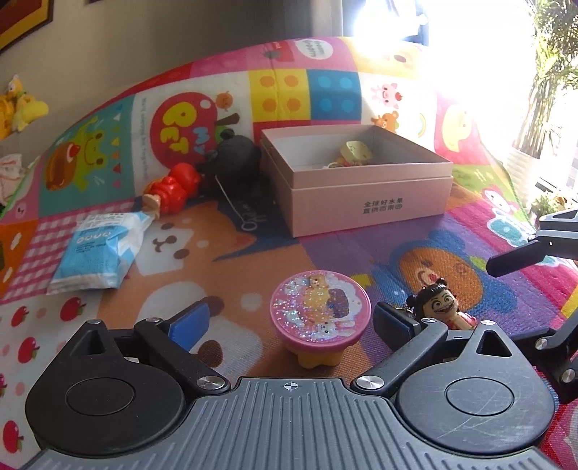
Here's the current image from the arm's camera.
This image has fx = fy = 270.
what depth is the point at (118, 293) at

around 8.1 inches

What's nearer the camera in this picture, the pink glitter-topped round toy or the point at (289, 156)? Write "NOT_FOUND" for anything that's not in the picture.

the pink glitter-topped round toy

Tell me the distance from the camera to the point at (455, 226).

around 10.9 inches

